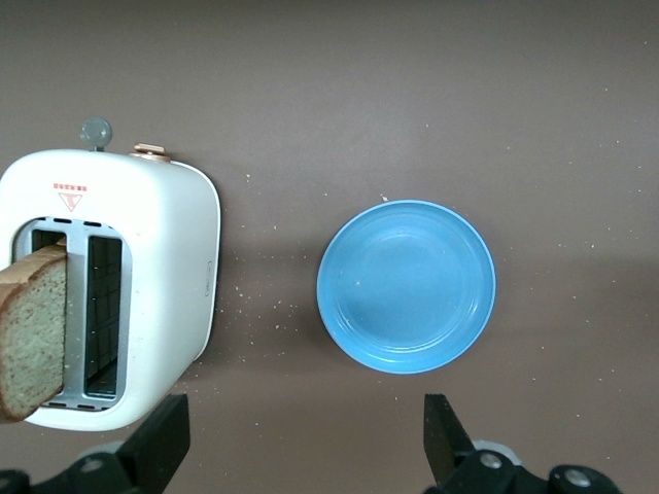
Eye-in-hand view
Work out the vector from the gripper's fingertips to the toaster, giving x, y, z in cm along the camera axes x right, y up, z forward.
(-13.3, 8.9, 12.6)
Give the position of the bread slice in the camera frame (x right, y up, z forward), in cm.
(-19.9, -2.1, 26.2)
